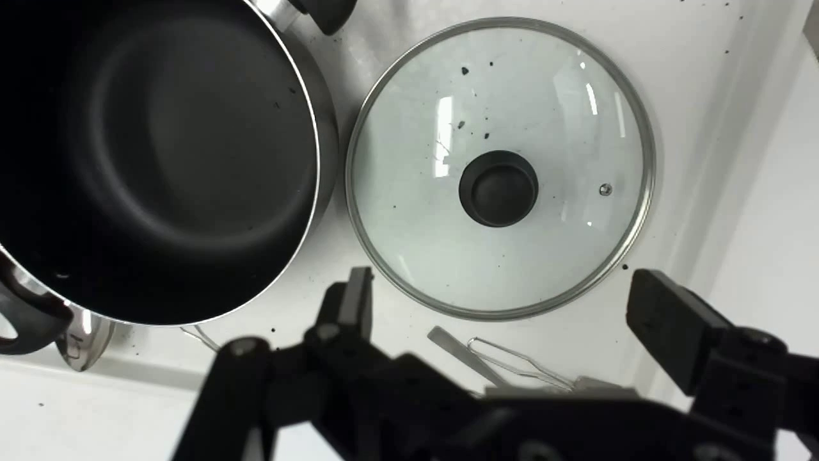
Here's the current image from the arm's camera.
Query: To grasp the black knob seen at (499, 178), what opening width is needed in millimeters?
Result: 57 millimetres
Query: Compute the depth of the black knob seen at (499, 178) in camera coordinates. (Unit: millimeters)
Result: 336 millimetres
